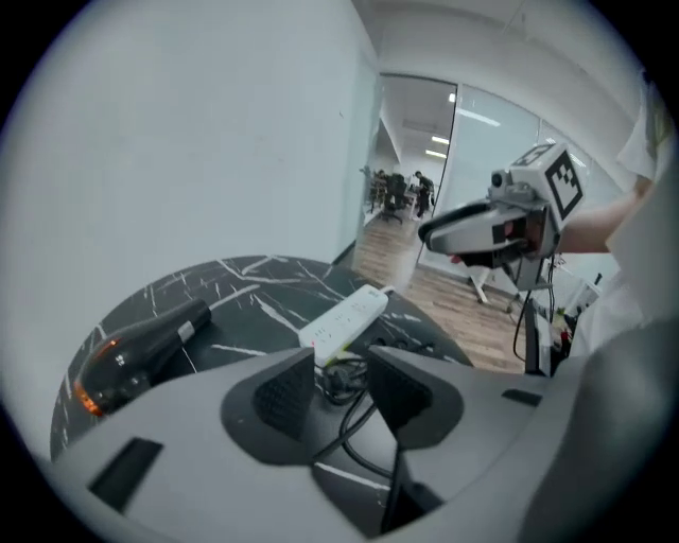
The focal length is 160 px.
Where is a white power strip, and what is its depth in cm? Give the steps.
Location: (343, 322)
Edges: (333, 308), (357, 336)
Size in the image = √((357 − 333)² + (336 − 308)²) = 37 px
True size ≈ 5.7 cm
Depth = focal length × true size / size in the image = 160 × 5.7 / 37 = 24.6 cm
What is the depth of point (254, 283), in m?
0.330
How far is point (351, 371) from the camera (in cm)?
19.6
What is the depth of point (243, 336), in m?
0.221
